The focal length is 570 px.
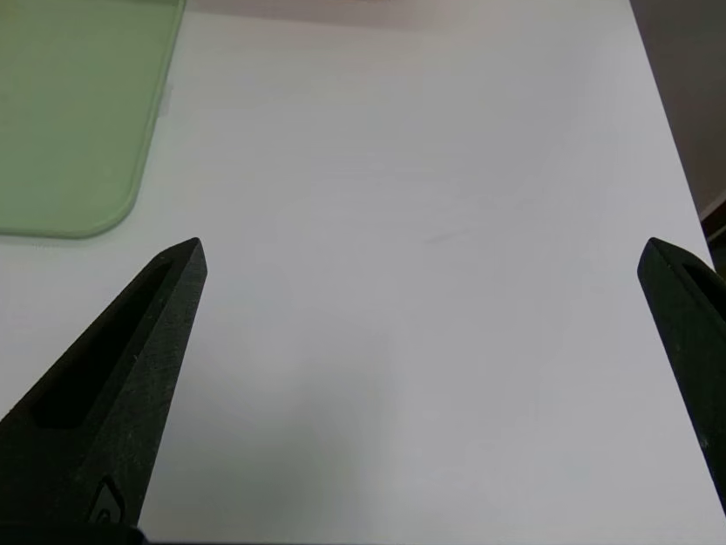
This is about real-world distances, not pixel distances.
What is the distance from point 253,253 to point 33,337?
13.3 centimetres

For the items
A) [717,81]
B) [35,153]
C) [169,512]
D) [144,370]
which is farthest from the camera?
[717,81]

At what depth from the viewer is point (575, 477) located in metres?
0.313

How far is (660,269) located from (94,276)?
1.048ft

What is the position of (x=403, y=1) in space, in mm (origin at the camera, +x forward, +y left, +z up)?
(496, -36, 237)

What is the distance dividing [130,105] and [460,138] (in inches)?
9.43

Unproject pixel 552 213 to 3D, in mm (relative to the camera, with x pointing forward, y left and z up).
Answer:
(401, -135, 42)

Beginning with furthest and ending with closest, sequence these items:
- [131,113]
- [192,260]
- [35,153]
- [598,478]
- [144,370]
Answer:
[131,113] > [35,153] > [598,478] > [192,260] > [144,370]

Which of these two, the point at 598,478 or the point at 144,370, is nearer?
the point at 144,370

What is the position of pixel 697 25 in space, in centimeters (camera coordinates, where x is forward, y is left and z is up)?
(83.8, -50.1, 36.9)

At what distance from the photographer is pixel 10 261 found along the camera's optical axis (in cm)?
34.0

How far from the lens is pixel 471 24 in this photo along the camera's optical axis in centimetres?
49.1

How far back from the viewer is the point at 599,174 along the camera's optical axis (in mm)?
423

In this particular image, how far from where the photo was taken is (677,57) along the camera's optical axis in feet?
2.907

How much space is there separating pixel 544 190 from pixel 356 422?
0.219m

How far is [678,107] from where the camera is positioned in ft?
3.036

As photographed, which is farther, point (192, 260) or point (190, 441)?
point (190, 441)

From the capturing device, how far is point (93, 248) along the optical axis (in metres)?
0.350

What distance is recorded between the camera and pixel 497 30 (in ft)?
1.612

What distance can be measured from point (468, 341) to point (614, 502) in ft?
0.394

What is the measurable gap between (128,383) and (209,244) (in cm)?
28.8

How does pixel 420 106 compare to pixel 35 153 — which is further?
pixel 420 106

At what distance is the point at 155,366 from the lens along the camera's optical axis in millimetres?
92
